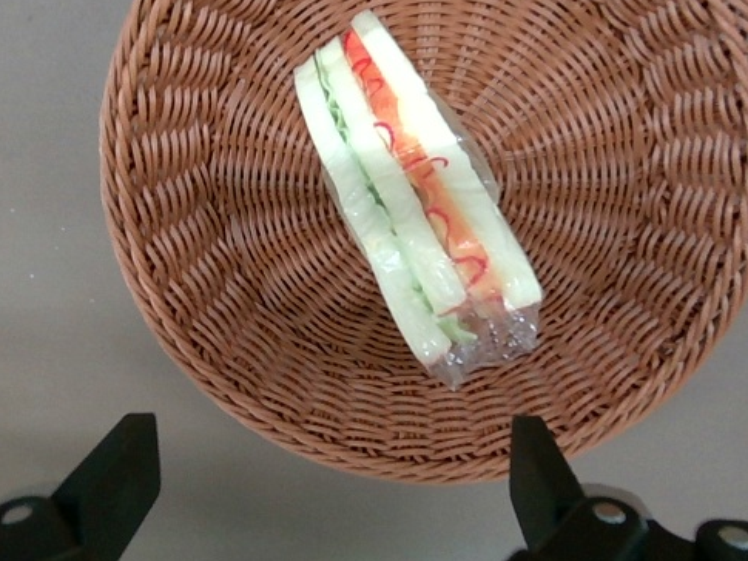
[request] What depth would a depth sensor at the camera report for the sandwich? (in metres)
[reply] ~0.199 m
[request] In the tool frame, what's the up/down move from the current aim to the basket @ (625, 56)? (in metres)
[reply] up by 0.114 m
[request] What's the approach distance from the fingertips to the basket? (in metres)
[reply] ~0.132 m
